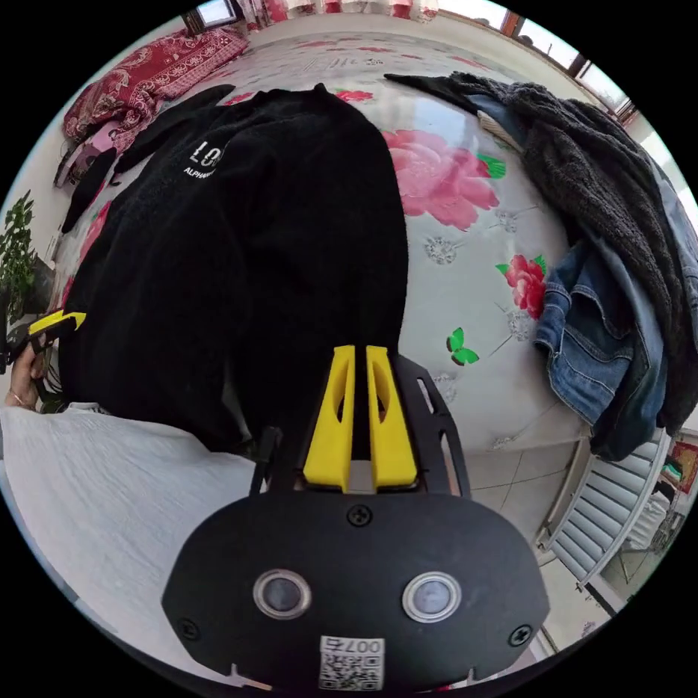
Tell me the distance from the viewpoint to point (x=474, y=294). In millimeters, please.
202 mm
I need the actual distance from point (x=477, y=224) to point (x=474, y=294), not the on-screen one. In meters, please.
0.099 m
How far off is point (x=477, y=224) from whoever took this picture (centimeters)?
20.7 cm
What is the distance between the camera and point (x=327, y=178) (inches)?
7.7 in
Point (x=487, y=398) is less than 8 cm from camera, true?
No
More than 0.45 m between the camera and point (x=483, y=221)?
No
